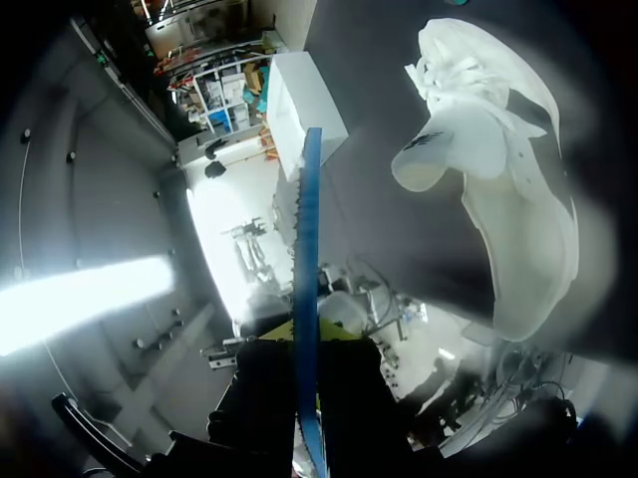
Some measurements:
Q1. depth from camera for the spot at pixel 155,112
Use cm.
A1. 289.5

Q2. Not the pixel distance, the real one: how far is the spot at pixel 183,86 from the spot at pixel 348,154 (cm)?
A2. 350.6

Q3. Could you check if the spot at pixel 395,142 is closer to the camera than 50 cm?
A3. yes

